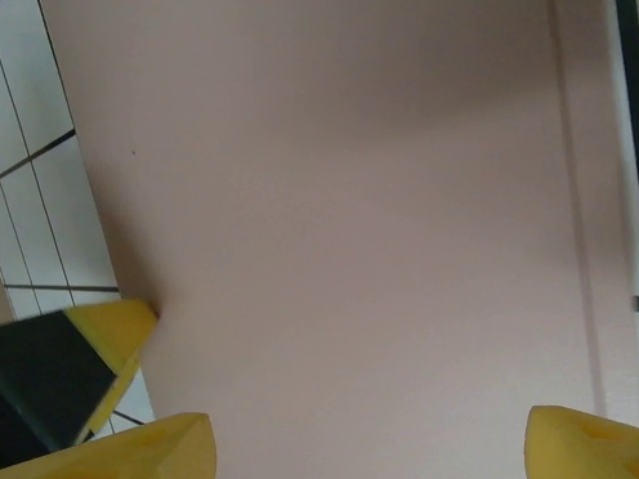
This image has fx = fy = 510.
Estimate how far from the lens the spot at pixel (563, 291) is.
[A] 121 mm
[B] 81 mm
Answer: [A]
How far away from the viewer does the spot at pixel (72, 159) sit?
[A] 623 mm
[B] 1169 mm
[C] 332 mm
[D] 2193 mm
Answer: [C]
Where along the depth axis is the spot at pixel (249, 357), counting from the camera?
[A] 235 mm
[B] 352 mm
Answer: [A]
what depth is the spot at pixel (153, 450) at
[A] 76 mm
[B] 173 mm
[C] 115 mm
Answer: [A]
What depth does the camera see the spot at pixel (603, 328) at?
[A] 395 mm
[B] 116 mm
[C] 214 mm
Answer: [B]
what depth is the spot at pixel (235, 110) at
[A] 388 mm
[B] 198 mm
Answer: [B]
